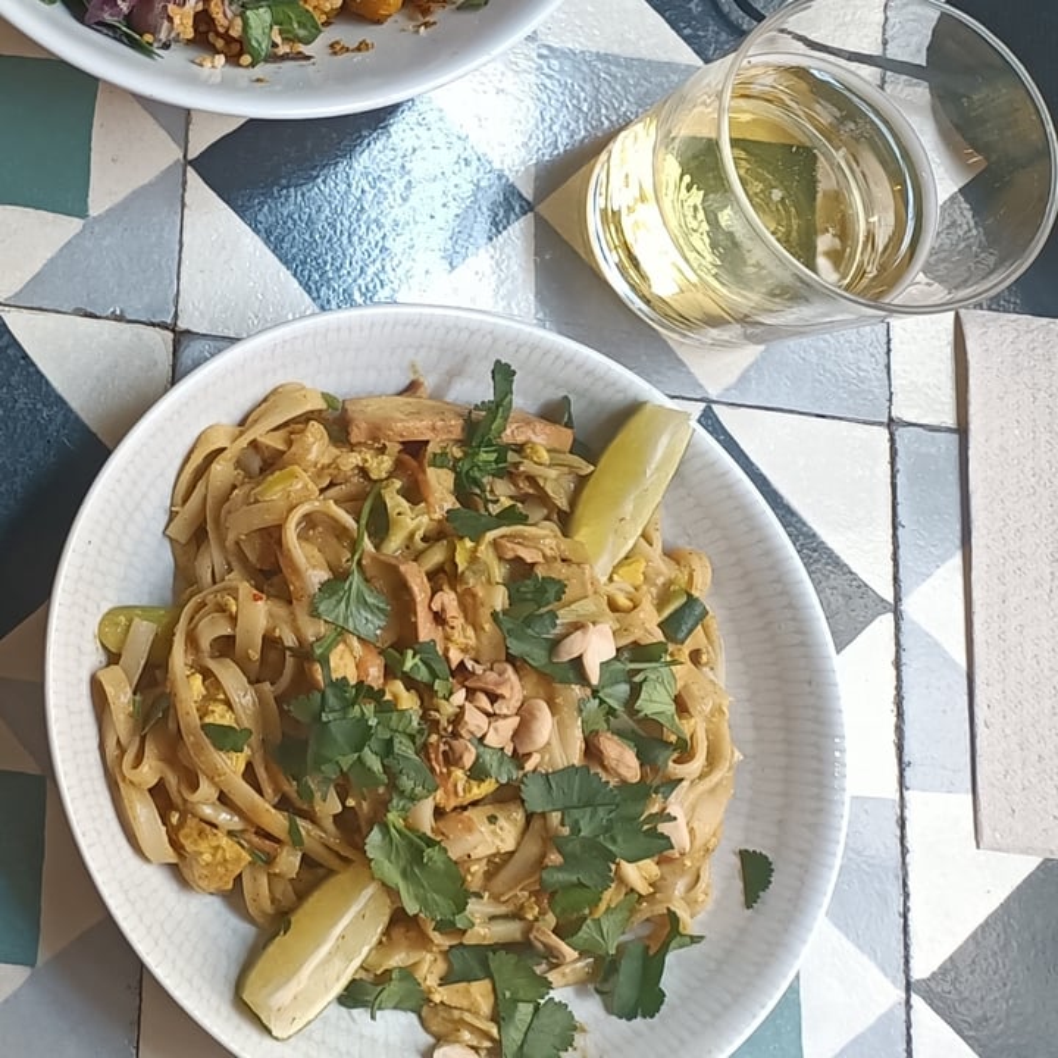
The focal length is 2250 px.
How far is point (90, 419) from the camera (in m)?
0.72
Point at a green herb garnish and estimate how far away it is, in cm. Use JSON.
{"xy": [354, 589], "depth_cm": 66.9}
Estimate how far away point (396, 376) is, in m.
0.72
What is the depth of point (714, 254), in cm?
73.2
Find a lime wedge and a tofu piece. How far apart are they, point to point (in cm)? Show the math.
Lime wedge: pixel (318, 949), depth ≈ 66.9 cm
Tofu piece: pixel (437, 423), depth ≈ 70.0 cm
Gap across the image ≈ 16.2 cm
Depth gap = 70.0 − 66.9 = 3.1 cm
Total distance = √(gap across the image² + depth gap²) = √(16.2² + 3.1²) = 16.5 cm
